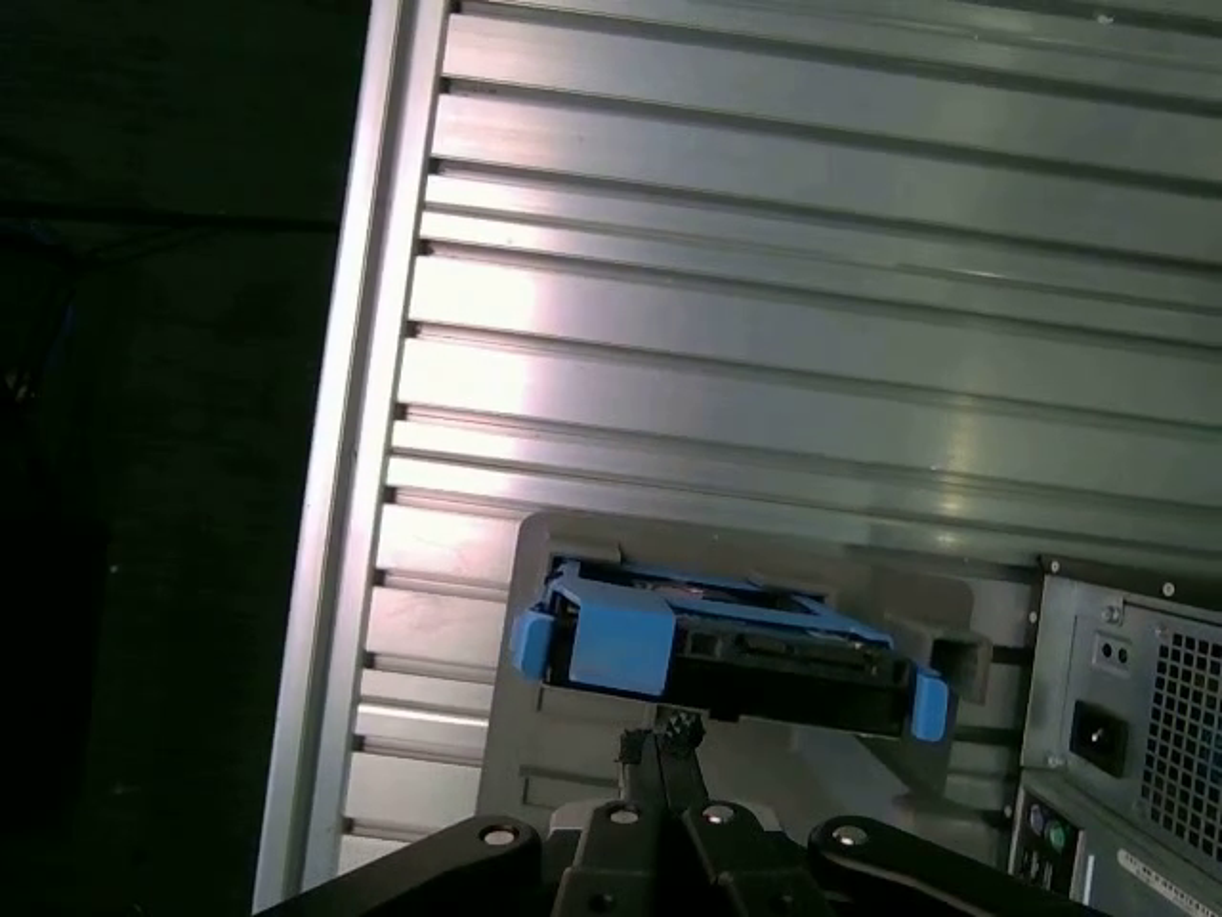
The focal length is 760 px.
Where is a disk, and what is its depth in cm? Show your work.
Position in the image: (783, 669)
Opposite edges: (517, 616), (949, 683)
Apparent size = sqrt((949 - 517)**2 + (683 - 616)**2) = 437 px
Physical size ~ 11.5 cm
Depth = focal length * physical size / apparent size = 760 * 11.5 / 437 = 20.0 cm
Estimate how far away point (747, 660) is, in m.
0.205
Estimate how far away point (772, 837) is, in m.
0.110
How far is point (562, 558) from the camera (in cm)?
32.3
